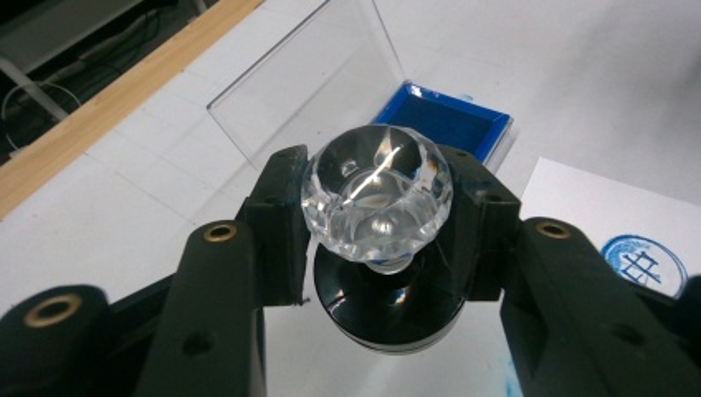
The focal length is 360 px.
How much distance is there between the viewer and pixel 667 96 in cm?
25.5

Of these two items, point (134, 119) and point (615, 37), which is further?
point (134, 119)

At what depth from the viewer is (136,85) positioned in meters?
0.389

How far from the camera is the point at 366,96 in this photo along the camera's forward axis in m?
0.284

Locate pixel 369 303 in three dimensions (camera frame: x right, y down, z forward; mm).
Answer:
(5, 30, 104)

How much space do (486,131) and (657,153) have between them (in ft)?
0.357

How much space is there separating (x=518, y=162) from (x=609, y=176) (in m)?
0.055

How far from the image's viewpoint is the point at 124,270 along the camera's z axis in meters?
0.244

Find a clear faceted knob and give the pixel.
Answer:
(377,192)

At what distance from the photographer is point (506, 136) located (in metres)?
0.257

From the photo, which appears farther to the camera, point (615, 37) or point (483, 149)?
point (615, 37)

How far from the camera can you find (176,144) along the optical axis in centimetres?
30.5

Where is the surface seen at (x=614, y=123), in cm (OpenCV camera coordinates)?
(18.5, -5.3, 25.0)

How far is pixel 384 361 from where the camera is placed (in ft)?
0.621

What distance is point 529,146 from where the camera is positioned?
25.0cm

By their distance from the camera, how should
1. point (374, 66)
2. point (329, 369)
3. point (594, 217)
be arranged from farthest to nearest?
point (374, 66), point (594, 217), point (329, 369)

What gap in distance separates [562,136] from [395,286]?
0.694 feet

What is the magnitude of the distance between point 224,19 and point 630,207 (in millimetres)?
445
